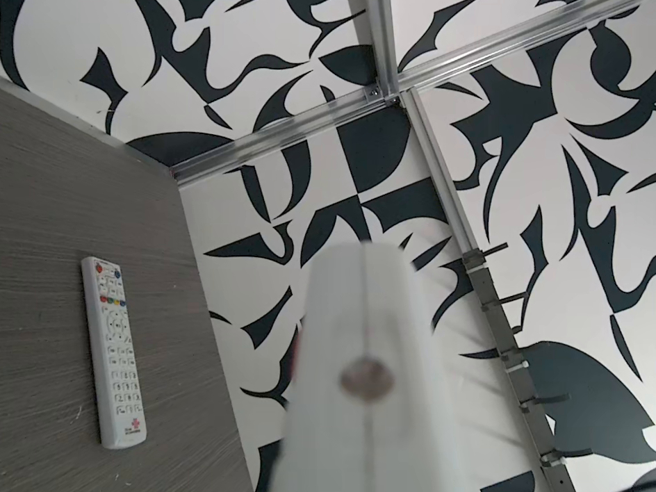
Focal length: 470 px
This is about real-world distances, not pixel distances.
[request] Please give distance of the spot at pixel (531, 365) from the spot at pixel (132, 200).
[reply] ~26.0 inches
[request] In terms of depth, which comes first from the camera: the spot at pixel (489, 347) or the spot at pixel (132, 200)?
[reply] the spot at pixel (132, 200)
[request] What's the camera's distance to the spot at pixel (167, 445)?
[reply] ~22.8 inches
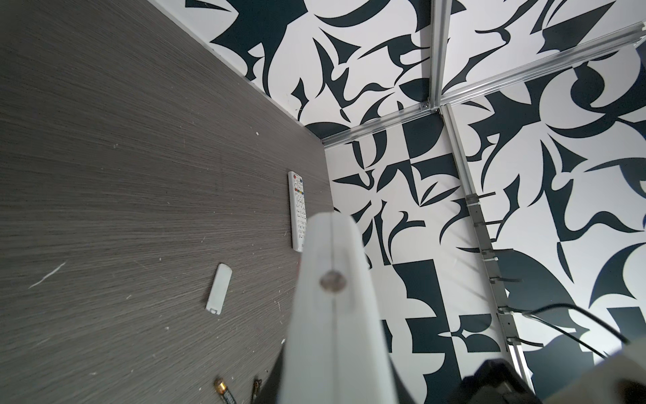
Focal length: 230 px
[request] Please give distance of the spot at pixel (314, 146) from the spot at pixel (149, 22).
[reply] ~20.4 inches
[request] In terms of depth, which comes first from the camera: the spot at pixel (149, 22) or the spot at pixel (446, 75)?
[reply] the spot at pixel (149, 22)
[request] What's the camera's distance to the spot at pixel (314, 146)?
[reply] ~31.0 inches
